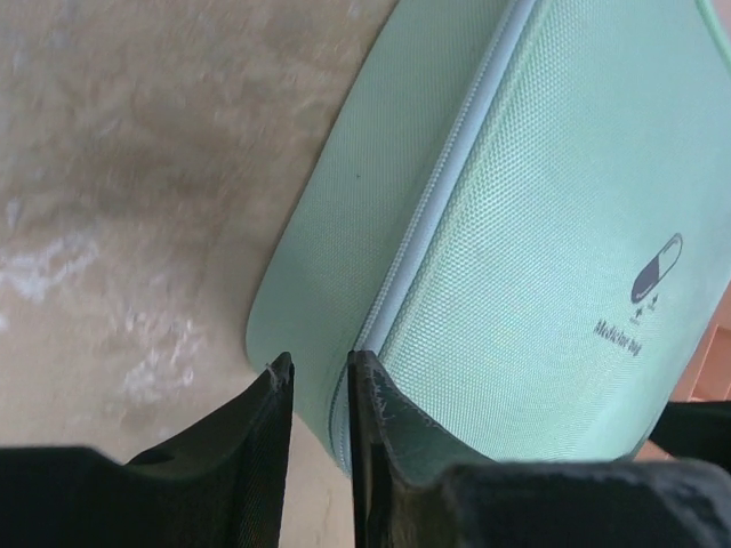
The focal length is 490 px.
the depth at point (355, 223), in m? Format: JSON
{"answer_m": 0.18}

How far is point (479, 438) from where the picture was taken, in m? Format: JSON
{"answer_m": 0.19}

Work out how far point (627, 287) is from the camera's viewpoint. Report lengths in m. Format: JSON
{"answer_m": 0.22}

